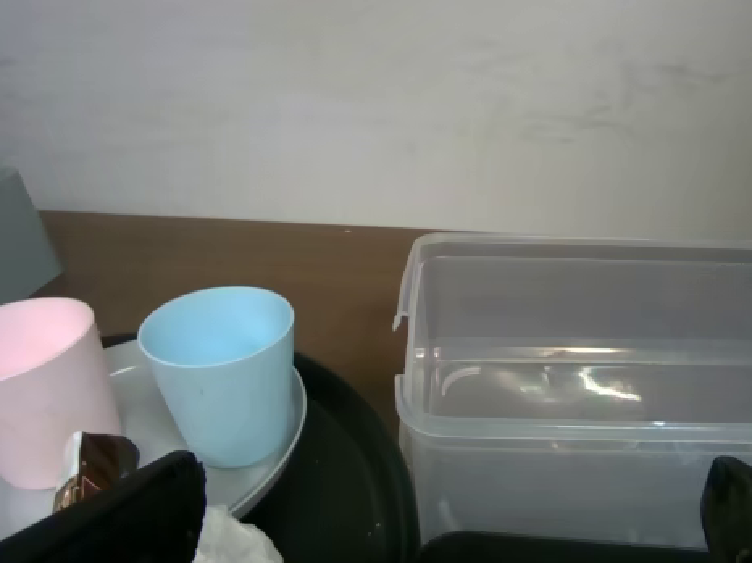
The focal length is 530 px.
(1) From the viewpoint of someone looking back toward the camera, is the pink cup at pixel 20,387 on their right or left?
Solution: Right.
(2) Would pushing the blue cup at pixel 229,371 toward the gripper mean moving it leftward in the camera's view?
Solution: No.
(3) Cutting the photo along a vertical line between the pink cup at pixel 20,387 and the blue cup at pixel 229,371, which half, left or right, would the pink cup at pixel 20,387 end up in?
Solution: Left.
